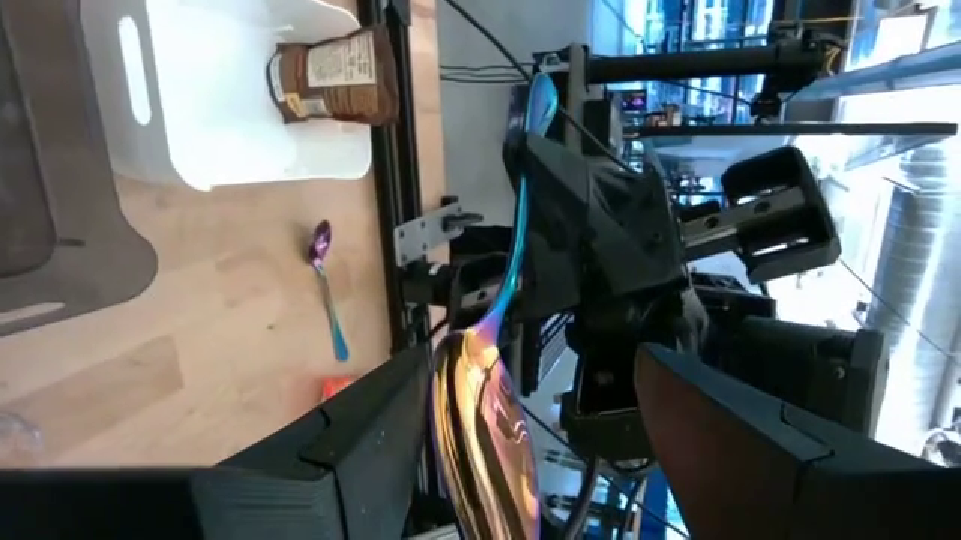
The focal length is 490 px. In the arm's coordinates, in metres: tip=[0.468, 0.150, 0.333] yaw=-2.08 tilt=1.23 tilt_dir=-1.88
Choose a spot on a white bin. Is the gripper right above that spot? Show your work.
White bin: pixel (227, 135)
Going straight down, the gripper lands: left of the picture
Offset right in the picture ≈ 0.210 m
Offset up in the picture ≈ 0.089 m
Picture right, in the arm's axes = (cos(yaw), sin(yaw)) = (cos(-2.08), sin(-2.08)) = (-0.487, -0.873)
Picture up, in the arm's axes = (-sin(yaw), cos(yaw)) = (0.873, -0.487)
Move = offset right * picture right + offset up * picture up = 0.210 * (-0.487, -0.873) + 0.089 * (0.873, -0.487) = (-0.025, -0.227) m
Goal = tip + move = (0.468, 0.150) + (-0.025, -0.227) = (0.443, -0.077) m
Distance to move = sqrt((-0.025)^2 + (-0.227)^2) = 0.228 m
Lined up (within 0.02 m)? 0.228 >= 0.02, so no
